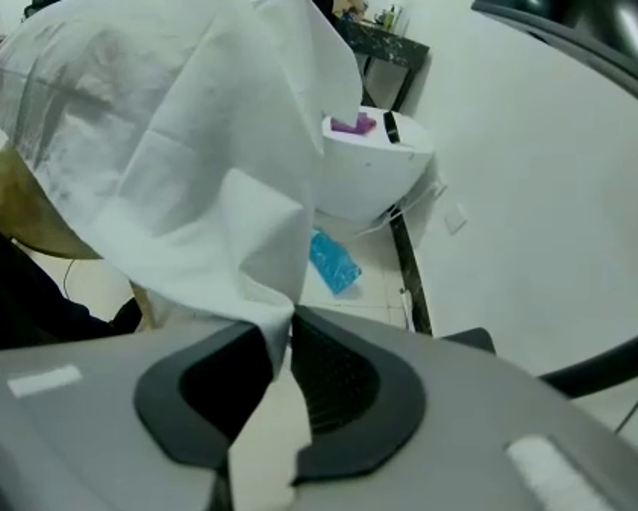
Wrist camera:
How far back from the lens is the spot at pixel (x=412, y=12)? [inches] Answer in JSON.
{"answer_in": 36.0}
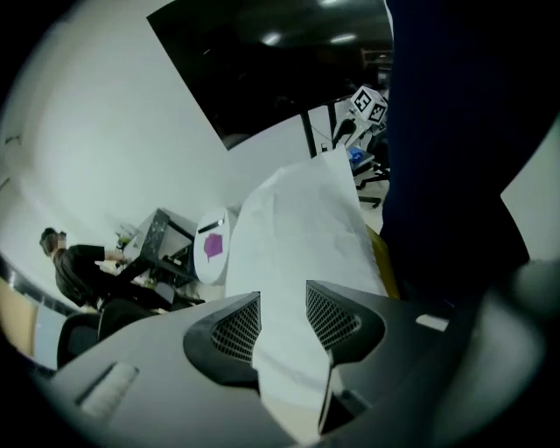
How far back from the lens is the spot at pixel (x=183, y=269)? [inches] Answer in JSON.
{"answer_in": 42.2}
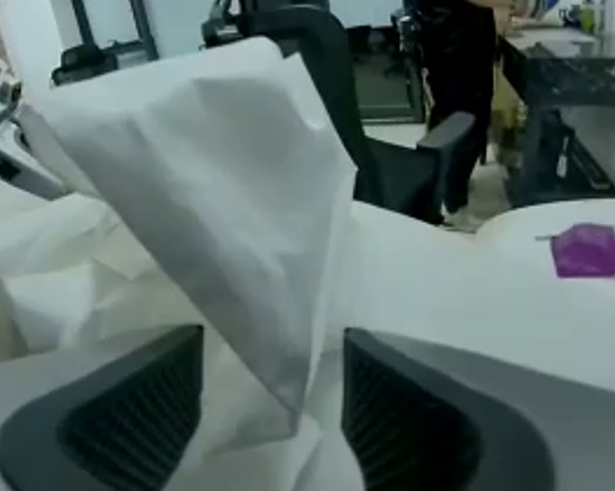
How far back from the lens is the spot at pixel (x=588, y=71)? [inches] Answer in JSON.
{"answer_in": 31.3}
